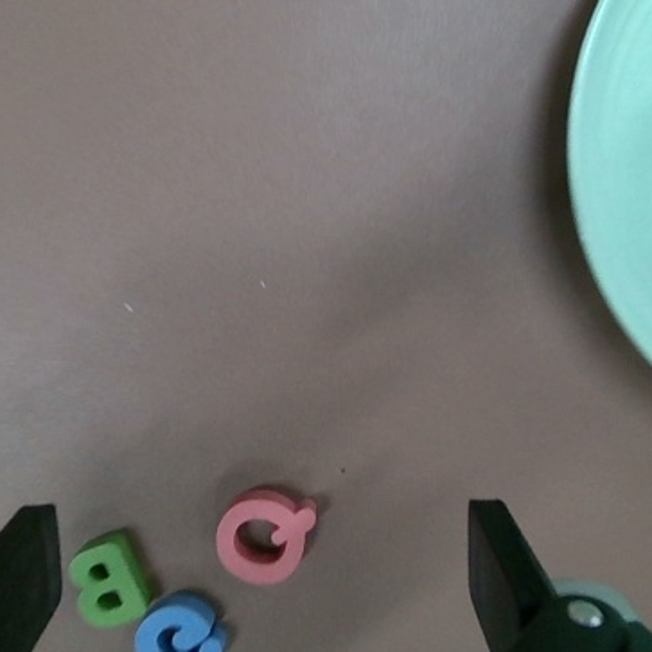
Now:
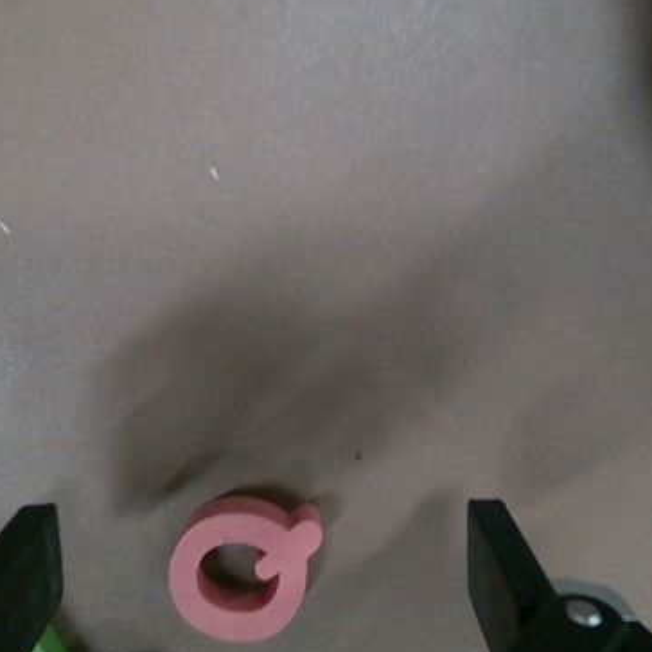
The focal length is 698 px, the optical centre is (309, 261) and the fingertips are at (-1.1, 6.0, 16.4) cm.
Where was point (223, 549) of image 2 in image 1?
[251, 522]
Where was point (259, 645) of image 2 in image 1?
[272, 588]
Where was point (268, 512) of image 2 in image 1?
[282, 501]
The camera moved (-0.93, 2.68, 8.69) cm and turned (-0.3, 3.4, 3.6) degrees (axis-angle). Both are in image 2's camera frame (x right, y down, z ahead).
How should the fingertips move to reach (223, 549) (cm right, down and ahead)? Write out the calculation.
Match in image 1: (251, 522)
Lens distortion: small
With the camera's turn undone = (251, 522) rotated by (0.3, -3.4, -3.6) degrees = (226, 524)
Disparity in y = 524 − 549 = -25 px
Pixels from centre = 524 − 261 = 263 px
Depth = (focal length × move down − pixels from centre × move ahead) / disparity = (698 × 2.68 − 263 × 8.69) / (-25) = (1870.64 − 2285.47) / (-25) = -414.83 / (-25) = 16.6 cm
Right of the camera = (x − centre x) × depth / focal length = (223 − 309) × 16.6 / 698 = -2.0 cm
Down from the camera = (y − centre y) × depth / focal length = (549 − 261) × 16.6 / 698 = 6.8 cm
Offset = (right, down, depth) − fingertips = (-2.0, 6.8, 16.6) − (-1.1, 6.0, 16.4) = (-0.9, 0.8, 0.2) cm
Between the fingers? maybe
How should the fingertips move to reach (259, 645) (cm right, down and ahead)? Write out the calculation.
Match in image 1: (272, 588)
Lens distortion: small
With the camera's turn undone = (272, 588) rotated by (0.3, -3.4, -3.6) degrees = (251, 588)
Disparity in y = 588 − 645 = -57 px
Pixels from centre = 588 − 261 = 327 px
Depth = (focal length × move down − pixels from centre × move ahead) / disparity = (698 × 2.68 − 327 × 8.69) / (-57) = (1870.64 − 2841.63) / (-57) = -970.99 / (-57) = 17.0 cm
Right of the camera = (x − centre x) × depth / focal length = (259 − 309) × 17.0 / 698 = -1.2 cm
Down from the camera = (y − centre y) × depth / focal length = (645 − 261) × 17.0 / 698 = 9.4 cm
Offset = (right, down, depth) − fingertips = (-1.2, 9.4, 17.0) − (-1.1, 6.0, 16.4) = (-0.1, 3.4, 0.6) cm
Between the fingers? no
